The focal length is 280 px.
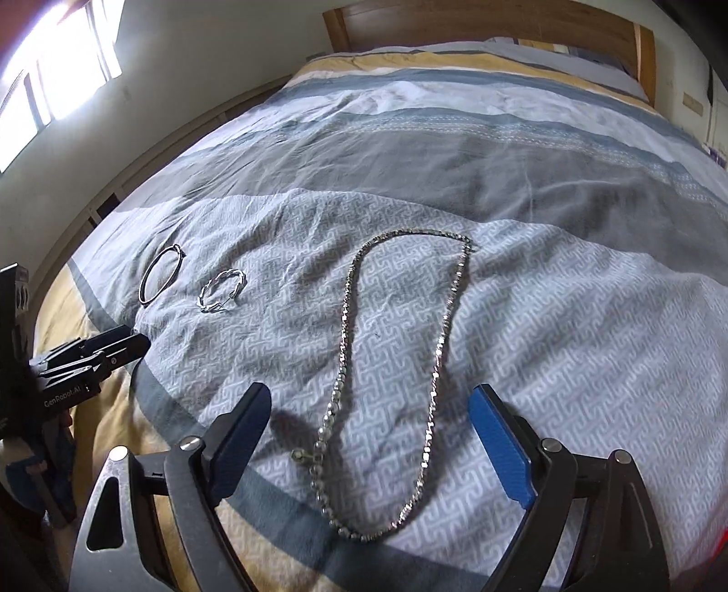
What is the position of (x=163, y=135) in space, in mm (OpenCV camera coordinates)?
(-1065, -899, 936)

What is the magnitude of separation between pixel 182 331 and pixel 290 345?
0.284 ft

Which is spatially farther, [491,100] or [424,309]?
[491,100]

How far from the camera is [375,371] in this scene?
0.12 meters

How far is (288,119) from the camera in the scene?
46.9 cm

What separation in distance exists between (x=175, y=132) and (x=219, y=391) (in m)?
1.62

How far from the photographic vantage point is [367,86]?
595 mm

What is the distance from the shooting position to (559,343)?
10.4 centimetres

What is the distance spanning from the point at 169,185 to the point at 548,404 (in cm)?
64.7

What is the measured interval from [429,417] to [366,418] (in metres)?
0.03

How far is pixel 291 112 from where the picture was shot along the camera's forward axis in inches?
21.06

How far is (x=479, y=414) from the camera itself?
9.2 cm

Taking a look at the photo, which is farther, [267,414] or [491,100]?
[491,100]

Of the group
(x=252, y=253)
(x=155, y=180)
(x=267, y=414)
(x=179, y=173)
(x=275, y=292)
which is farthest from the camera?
(x=155, y=180)

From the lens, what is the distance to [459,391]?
106 mm

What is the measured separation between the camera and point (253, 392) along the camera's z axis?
99mm

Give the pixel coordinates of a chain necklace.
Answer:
(391,364)

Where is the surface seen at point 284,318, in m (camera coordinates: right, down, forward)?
(-0.046, 0.004, 0.146)
